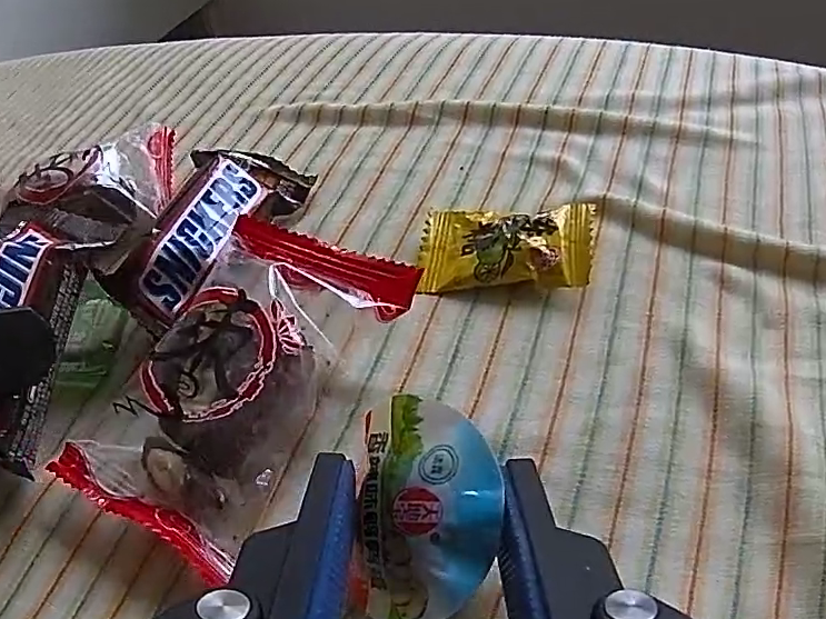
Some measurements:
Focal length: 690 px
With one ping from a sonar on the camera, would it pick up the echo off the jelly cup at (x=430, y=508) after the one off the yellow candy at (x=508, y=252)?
No
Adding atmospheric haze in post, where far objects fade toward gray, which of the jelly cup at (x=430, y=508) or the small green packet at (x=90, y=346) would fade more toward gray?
The small green packet
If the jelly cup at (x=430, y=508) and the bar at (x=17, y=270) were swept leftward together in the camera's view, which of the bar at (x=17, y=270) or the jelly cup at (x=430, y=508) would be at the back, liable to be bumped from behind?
The jelly cup
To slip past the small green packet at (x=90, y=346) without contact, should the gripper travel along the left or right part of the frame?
Right
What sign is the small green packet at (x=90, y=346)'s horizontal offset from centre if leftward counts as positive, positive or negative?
Positive
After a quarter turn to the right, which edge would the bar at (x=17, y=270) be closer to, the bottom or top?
Top
